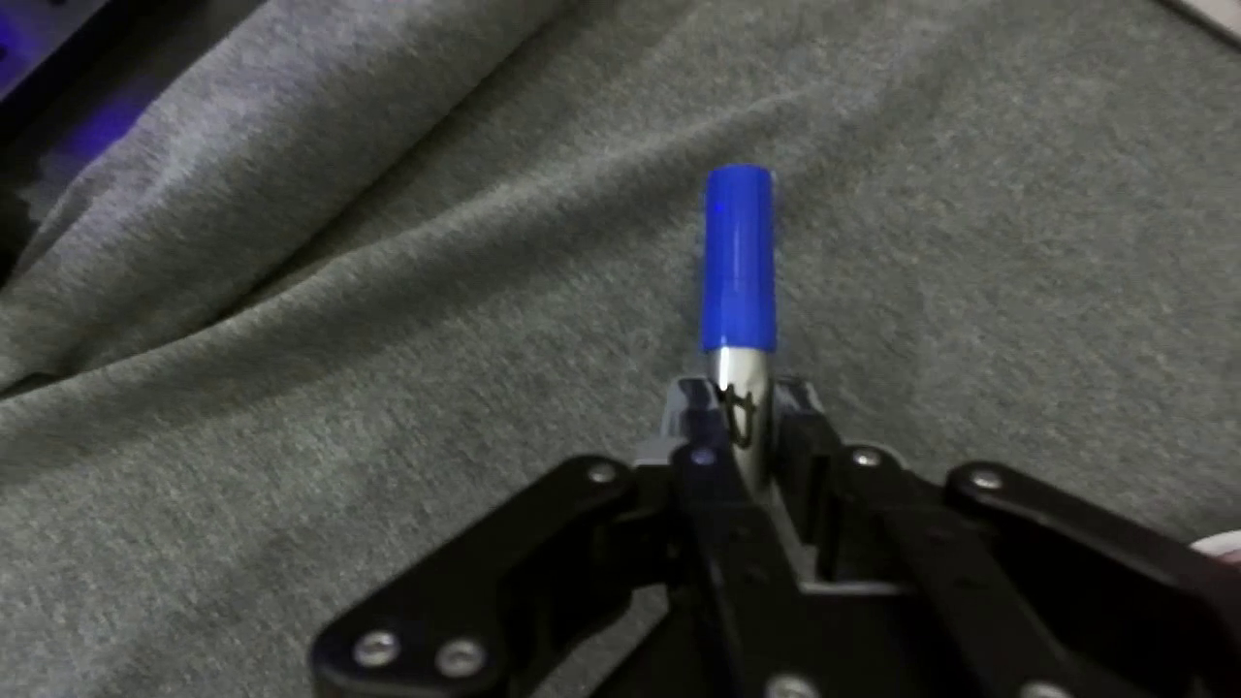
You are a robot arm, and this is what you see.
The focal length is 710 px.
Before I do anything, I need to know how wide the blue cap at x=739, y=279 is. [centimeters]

1.6

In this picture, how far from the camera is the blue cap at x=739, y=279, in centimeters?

17.0

